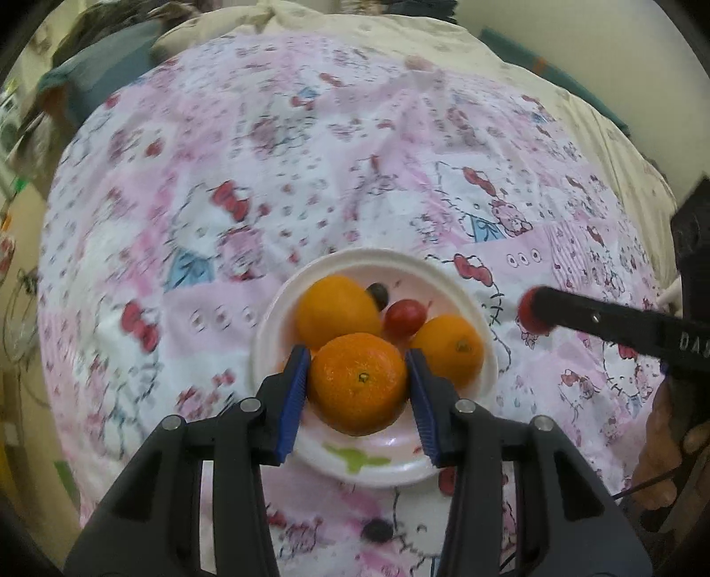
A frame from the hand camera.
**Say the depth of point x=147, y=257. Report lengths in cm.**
The depth is 20.3 centimeters.

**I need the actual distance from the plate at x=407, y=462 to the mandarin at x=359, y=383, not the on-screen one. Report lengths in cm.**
Looks like 12.5 centimeters.

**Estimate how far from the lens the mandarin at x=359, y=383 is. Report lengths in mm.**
It's 97 millimeters away.

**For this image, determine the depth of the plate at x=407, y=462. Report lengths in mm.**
169 millimeters, roughly.

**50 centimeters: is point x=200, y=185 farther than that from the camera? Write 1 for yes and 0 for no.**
0

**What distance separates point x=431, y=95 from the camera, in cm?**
Roughly 40.0 centimeters.

